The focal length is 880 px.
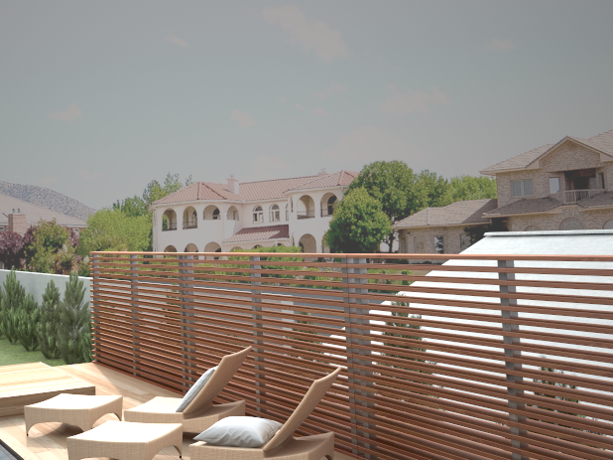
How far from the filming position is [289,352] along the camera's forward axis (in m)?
8.76

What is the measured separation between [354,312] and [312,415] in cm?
134

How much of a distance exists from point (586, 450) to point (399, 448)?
1.89m

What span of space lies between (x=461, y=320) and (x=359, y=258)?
25.4 ft

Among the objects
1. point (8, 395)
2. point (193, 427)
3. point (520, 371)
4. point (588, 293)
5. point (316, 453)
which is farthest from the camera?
point (588, 293)

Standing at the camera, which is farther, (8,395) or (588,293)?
(588,293)

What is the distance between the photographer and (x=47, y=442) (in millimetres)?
8725

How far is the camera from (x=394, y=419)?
25.0 ft

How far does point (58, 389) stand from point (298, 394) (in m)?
3.14

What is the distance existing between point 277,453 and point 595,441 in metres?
2.56

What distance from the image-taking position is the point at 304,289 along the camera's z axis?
28.2 ft

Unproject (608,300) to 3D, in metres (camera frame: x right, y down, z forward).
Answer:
(1.80, 0.41, 5.51)

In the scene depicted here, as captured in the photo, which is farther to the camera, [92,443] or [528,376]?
[92,443]

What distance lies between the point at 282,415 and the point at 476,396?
2932mm

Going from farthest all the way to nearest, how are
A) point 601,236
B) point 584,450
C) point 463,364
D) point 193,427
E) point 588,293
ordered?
point 601,236 > point 588,293 > point 193,427 > point 463,364 > point 584,450

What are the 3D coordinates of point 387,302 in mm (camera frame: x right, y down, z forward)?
(1533, 1367, 17348)

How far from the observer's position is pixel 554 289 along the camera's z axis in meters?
14.8

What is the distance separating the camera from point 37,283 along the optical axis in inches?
875

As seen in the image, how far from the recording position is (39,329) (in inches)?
754

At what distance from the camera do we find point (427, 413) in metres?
7.02

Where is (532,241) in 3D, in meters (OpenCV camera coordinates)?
(4.32, 0.20, 17.47)

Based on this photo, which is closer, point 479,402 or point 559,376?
point 559,376

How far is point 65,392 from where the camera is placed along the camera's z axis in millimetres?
10233
